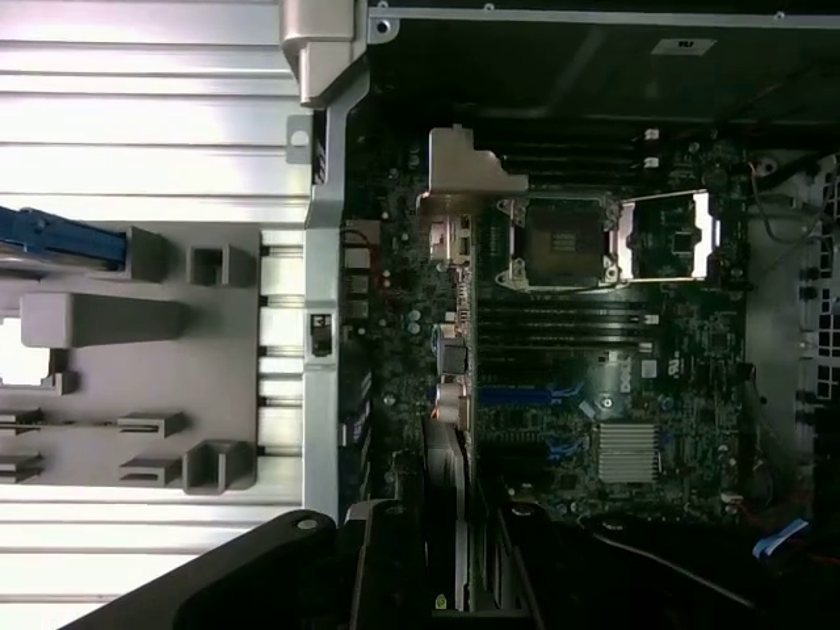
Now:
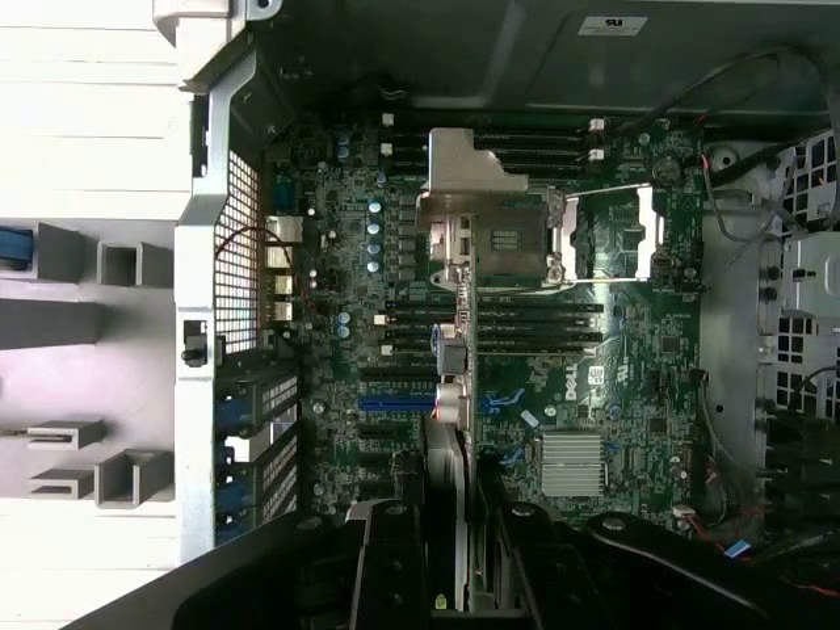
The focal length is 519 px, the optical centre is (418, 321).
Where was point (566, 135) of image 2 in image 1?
[621, 144]
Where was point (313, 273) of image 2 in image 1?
[386, 273]
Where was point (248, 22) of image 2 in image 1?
[369, 46]
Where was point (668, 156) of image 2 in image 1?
[717, 164]
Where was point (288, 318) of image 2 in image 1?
[365, 315]
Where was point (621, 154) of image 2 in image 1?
[672, 161]
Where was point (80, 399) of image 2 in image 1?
[161, 392]
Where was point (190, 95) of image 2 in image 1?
[309, 110]
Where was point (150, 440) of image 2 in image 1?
[227, 431]
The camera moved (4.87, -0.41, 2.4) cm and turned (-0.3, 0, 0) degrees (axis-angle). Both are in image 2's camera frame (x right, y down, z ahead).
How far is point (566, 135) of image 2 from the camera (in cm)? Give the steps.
In image 1: (621, 144)
Lens distortion: small
With the camera's turn undone = (621, 144) rotated by (0.3, 0, 0) degrees = (621, 141)
Disparity in x = 621 - 566 = 55 px
Pixels from centre = 621 - 418 = 203 px
Depth = (focal length × move right - pixels from centre × move ahead) / disparity = (519 × 4.87 - 203 × 2.4) / 55 = (2527.53 - 487.2) / 55 = 2040.33 / 55 = 37.1 cm
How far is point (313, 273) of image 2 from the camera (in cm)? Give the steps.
In image 1: (386, 273)
Lens distortion: small
With the camera's turn undone = (386, 273) rotated by (0.3, 0, 0) degrees = (386, 270)
Disparity in x = 386 - 313 = 73 px
Pixels from centre = 386 - 418 = -32 px
Depth = (focal length × move right - pixels from centre × move ahead) / disparity = (519 × 4.87 - (-32) × 2.4) / 73 = (2527.53 - (-76.8)) / 73 = 2604.33 / 73 = 35.7 cm
